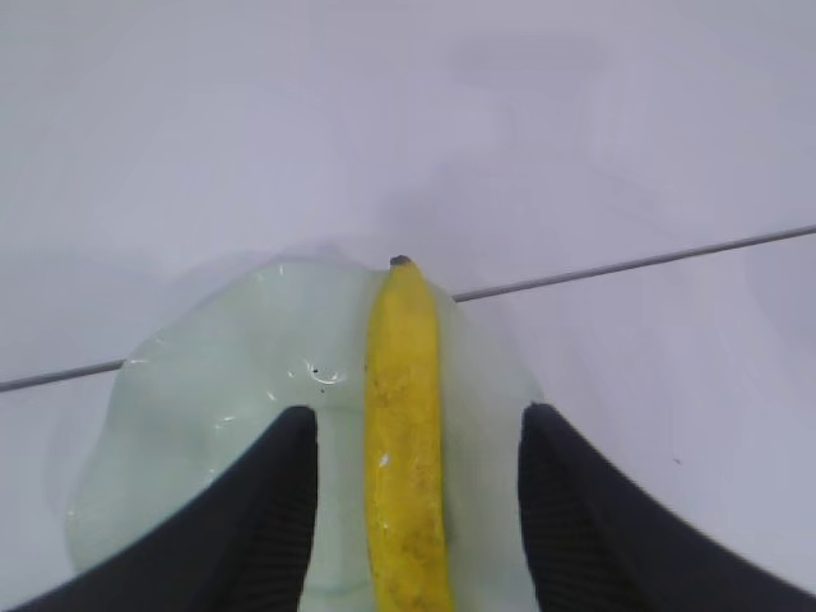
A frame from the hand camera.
Question: In this wrist-cam shot, is the plate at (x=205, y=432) right of the fingers?
Answer: No

Question: Is the gap between the fingertips and the banana smaller than 9.3cm?
Answer: No

Question: How far must the end effector move forward until its tips are level with the plate? Report lengths in cm.
Answer: 16.7cm

